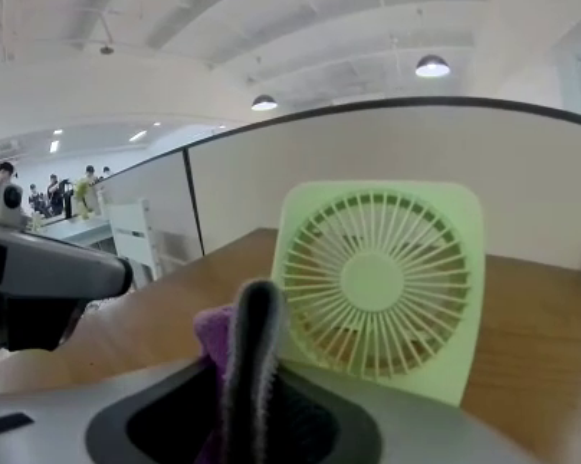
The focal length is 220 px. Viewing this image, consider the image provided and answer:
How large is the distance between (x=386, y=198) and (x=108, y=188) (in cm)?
149.8

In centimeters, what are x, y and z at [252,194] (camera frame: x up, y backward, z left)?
(10.0, -56.8, 9.9)

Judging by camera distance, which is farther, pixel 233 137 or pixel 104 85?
pixel 104 85

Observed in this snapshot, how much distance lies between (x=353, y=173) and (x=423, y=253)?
349 millimetres

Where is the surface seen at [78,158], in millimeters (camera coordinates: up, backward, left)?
(1597, -2930, 4065)

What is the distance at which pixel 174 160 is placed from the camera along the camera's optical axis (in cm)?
67.8

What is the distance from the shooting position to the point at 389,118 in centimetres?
37.8

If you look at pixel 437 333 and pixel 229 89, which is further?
pixel 229 89

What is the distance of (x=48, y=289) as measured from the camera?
6.0 cm

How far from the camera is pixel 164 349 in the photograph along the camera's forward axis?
17.4 cm

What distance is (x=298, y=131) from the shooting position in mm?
463

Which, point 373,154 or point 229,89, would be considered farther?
point 229,89

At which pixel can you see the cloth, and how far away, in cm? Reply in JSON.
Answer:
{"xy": [212, 345], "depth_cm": 8.7}

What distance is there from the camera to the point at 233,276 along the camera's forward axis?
1.063 ft

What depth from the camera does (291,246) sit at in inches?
5.90

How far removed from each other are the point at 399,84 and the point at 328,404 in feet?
20.643

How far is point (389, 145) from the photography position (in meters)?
0.393

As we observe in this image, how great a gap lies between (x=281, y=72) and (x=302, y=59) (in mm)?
606
